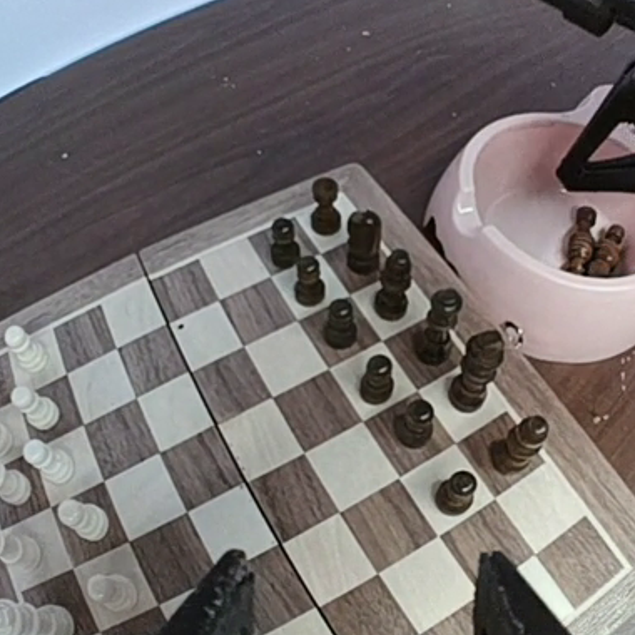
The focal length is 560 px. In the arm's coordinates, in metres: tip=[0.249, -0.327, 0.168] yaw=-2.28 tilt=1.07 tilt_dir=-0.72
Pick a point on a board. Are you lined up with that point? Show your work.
Board: at (216, 428)
Spot straight below the gripper: (355, 617)
Offset right in the image ≈ -0.063 m
Offset up in the image ≈ 0.081 m
Image right, in the arm's axes = (cos(yaw), sin(yaw)) = (cos(-2.28), sin(-2.28)) = (-0.651, -0.759)
Image up, in the arm's axes = (-sin(yaw), cos(yaw)) = (0.759, -0.651)
Move = offset right × image right + offset up × image up = -0.063 × (-0.651, -0.759) + 0.081 × (0.759, -0.651) = (0.102, -0.005) m
Goal = tip + move = (0.249, -0.327) + (0.102, -0.005) = (0.351, -0.332) m
Distance to move = √(0.102² + (-0.005)²) = 0.102 m
Lined up (within 0.02 m)? 0.102 ≥ 0.02, so no
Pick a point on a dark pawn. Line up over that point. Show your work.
Dark pawn: at (390, 303)
Spot straight below the gripper: (355, 617)
Offset right in the image ≈ 0.015 m
Offset up in the image ≈ 0.142 m
Image right, in the arm's axes = (cos(yaw), sin(yaw)) = (cos(-2.28), sin(-2.28)) = (-0.651, -0.759)
Image up, in the arm's axes = (-sin(yaw), cos(yaw)) = (0.759, -0.651)
Move = offset right × image right + offset up × image up = 0.015 × (-0.651, -0.759) + 0.142 × (0.759, -0.651) = (0.098, -0.104) m
Goal = tip + move = (0.249, -0.327) + (0.098, -0.104) = (0.347, -0.431) m
Distance to move = √(0.098² + (-0.104)²) = 0.143 m
Lined up already (within 0.02 m)? 0.143 ≥ 0.02, so no
